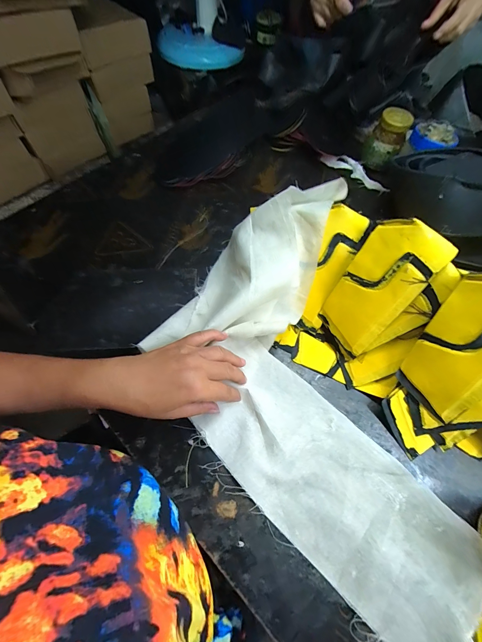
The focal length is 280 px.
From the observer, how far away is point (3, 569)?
161 mm

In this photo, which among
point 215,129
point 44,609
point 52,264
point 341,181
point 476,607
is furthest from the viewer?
point 215,129

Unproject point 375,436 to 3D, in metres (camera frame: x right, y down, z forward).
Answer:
(0.170, 0.146, 0.353)

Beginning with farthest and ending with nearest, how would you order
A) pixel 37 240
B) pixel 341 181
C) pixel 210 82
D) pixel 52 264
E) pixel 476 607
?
pixel 210 82 > pixel 37 240 > pixel 52 264 > pixel 341 181 > pixel 476 607

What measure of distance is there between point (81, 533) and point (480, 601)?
38.5 cm

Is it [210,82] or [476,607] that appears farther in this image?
[210,82]

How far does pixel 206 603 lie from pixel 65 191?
25.10 inches

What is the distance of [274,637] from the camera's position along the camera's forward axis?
27.0cm

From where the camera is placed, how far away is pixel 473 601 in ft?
0.916

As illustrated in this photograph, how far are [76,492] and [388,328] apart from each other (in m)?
0.361

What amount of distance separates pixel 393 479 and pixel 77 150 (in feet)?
4.021

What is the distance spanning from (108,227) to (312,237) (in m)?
0.354

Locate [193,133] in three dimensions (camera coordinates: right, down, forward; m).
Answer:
(-0.099, -0.388, 0.577)

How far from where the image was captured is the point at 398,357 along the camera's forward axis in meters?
0.350

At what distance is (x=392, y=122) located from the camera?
0.484 metres

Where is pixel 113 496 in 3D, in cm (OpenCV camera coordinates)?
(-12.0, 16.7, 26.4)

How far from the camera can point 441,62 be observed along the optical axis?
0.863 metres

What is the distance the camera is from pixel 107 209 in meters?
0.512

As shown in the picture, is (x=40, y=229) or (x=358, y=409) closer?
(x=358, y=409)

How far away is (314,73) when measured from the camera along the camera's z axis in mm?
644

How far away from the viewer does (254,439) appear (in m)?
0.345

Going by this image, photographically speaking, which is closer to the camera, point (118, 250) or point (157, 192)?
point (118, 250)

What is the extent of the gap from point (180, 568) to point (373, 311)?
335mm
